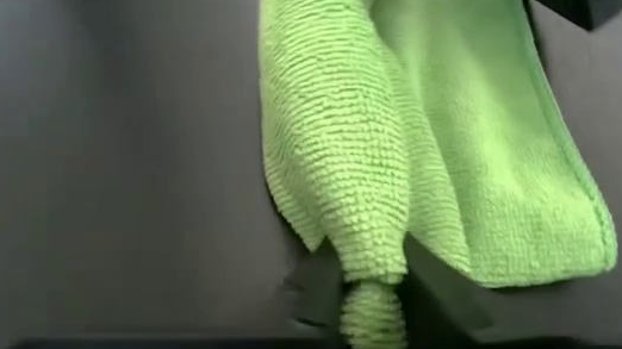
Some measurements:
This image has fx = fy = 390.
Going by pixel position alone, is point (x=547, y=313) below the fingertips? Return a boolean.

true

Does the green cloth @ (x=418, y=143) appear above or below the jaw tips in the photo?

above

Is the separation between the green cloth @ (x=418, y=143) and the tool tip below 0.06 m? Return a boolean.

true

